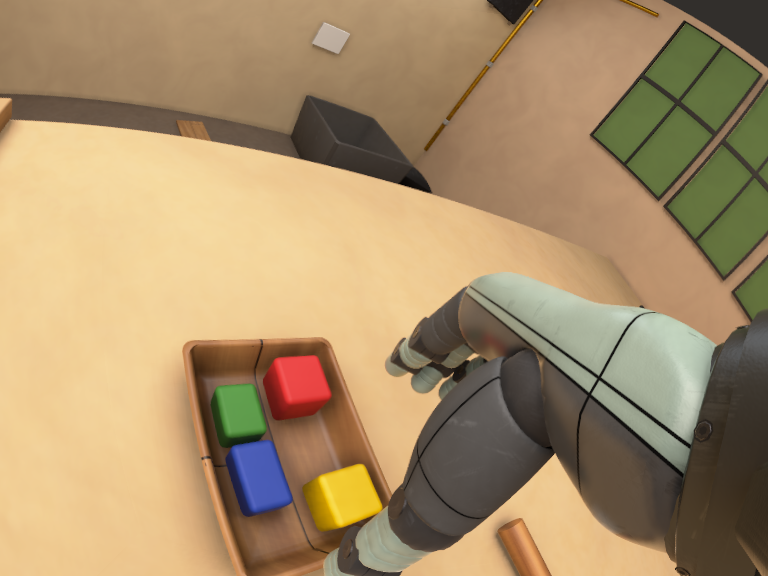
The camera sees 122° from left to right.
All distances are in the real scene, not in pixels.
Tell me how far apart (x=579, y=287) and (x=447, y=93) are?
2.780 m

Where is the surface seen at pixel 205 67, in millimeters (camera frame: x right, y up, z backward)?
(-1340, 1655, -2114)

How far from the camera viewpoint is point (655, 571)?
0.442 meters

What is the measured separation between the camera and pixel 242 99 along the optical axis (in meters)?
2.480

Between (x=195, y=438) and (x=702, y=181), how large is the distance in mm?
2912

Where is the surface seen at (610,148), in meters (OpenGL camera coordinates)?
(1.751, 1.078, -2.252)

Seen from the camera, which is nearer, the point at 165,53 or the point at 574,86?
the point at 165,53

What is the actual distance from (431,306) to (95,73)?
9.451ft

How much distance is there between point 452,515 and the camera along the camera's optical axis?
88 millimetres

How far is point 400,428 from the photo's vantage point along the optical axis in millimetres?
417

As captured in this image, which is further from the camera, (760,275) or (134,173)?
(760,275)

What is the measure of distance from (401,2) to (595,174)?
2084 millimetres

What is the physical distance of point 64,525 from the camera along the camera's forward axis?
0.157m

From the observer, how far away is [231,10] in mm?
1846

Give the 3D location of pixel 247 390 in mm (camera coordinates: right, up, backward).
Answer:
(-121, -91, -296)

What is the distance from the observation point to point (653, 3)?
172.0 centimetres

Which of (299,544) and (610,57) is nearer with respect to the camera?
(299,544)

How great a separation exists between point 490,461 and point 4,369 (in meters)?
0.394

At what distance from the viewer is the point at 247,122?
8.766 ft

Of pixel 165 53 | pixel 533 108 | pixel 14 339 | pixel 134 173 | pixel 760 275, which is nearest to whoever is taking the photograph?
pixel 14 339

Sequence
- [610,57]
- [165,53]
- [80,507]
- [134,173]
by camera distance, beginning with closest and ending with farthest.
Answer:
1. [80,507]
2. [134,173]
3. [165,53]
4. [610,57]

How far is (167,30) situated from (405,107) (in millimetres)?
2271

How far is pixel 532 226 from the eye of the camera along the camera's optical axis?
2.832 meters
